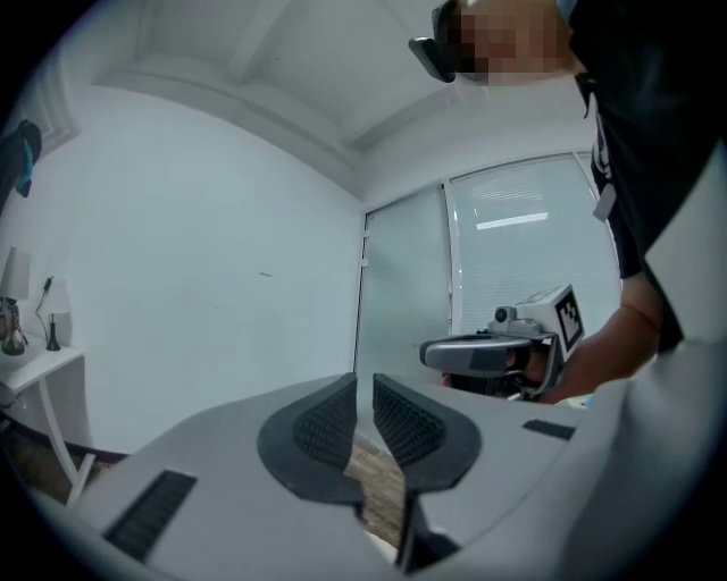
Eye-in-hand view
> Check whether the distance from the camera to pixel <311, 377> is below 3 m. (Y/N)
Y.
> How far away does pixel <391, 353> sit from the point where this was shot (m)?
1.46
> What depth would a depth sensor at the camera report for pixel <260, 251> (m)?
1.13
